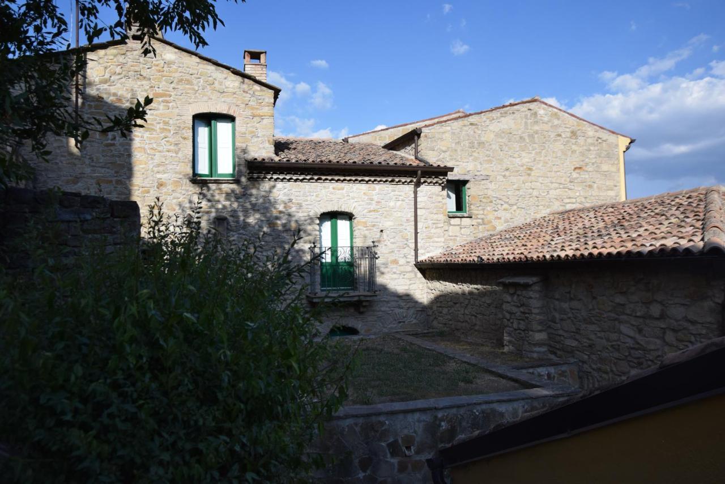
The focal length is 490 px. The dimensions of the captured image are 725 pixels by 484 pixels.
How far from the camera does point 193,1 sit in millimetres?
5059

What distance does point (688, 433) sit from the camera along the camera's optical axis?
1430 millimetres

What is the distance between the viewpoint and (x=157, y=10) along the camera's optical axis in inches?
210

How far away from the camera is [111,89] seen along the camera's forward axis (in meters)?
11.5

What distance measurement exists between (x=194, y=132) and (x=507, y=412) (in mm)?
10019

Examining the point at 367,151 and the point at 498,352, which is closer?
the point at 498,352

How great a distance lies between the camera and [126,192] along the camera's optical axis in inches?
455

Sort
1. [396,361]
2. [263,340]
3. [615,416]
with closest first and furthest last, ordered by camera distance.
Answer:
[615,416]
[263,340]
[396,361]

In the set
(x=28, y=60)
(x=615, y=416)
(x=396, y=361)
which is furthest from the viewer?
(x=396, y=361)

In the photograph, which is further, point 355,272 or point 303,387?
point 355,272

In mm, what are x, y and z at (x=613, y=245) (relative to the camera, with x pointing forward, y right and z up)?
(7270, 3717, -46)

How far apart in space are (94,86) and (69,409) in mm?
11533

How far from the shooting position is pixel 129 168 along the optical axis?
38.2ft

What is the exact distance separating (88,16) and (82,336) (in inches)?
184

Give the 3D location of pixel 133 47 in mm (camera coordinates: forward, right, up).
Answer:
(11766, -5486, 4657)

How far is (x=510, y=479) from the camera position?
233 cm

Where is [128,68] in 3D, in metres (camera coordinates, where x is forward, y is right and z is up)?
(11.68, -5.58, 4.14)

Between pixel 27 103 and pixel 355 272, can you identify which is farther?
pixel 355 272

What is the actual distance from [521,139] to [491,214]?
2.52 metres

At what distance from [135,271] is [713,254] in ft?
19.7

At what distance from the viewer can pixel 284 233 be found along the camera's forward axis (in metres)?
12.4

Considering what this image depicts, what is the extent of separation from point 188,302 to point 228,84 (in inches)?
439

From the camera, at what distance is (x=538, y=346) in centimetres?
869
